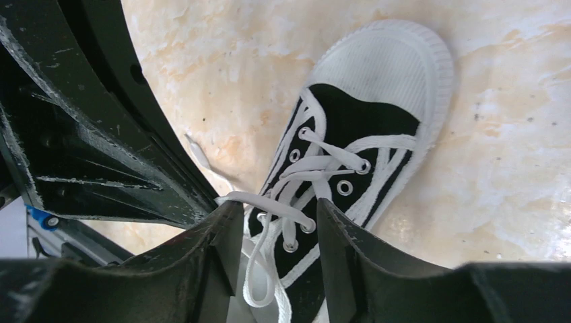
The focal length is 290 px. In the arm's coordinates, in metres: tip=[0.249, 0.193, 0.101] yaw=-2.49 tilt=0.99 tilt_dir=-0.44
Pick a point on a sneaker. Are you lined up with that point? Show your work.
Sneaker: pixel (370, 114)
Spot straight below the gripper: (277, 203)
Error right in the picture ≈ 0.033 m
Error up in the picture ≈ 0.048 m
Picture right, in the arm's axes = (cos(yaw), sin(yaw)) = (cos(-2.49), sin(-2.49)) = (-0.795, -0.606)
Picture up, in the arm's axes = (-sin(yaw), cos(yaw)) = (0.606, -0.795)
Move = error right × picture right + error up × picture up = 0.033 × (-0.795, -0.606) + 0.048 × (0.606, -0.795) = (0.003, -0.058) m
Target = tip + move = (0.249, 0.193) + (0.003, -0.058) = (0.252, 0.135) m
Length of the move = √(0.003² + (-0.058)²) = 0.058 m
Lined up (within 0.02 m)? 0.058 ≥ 0.02, so no
